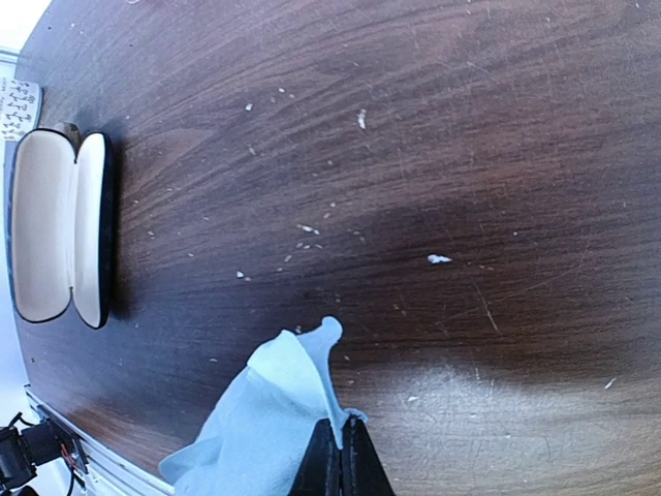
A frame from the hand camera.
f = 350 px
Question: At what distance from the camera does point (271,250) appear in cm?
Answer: 17.3

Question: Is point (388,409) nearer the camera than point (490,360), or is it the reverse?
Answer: point (490,360)

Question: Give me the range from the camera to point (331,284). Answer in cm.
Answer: 16.0

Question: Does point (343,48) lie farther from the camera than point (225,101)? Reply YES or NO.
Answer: NO

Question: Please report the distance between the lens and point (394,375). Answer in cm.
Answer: 14.9

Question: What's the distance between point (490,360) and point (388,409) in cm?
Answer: 5.3

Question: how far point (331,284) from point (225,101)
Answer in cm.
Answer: 11.9

